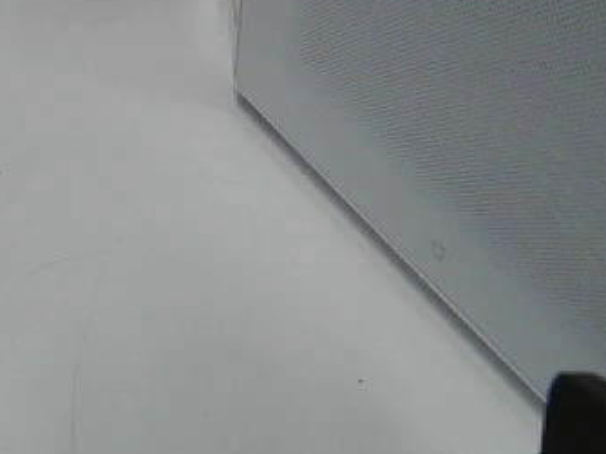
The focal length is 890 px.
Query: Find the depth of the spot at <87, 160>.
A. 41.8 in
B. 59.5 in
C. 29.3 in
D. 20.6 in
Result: D. 20.6 in
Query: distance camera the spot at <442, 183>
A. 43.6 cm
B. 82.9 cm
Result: A. 43.6 cm
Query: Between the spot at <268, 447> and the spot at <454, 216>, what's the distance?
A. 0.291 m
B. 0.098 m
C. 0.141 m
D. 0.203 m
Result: C. 0.141 m
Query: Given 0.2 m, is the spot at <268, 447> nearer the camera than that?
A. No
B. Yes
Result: A. No
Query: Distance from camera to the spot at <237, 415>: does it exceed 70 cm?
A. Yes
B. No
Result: B. No
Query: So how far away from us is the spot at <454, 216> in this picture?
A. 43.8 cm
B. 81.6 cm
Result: A. 43.8 cm
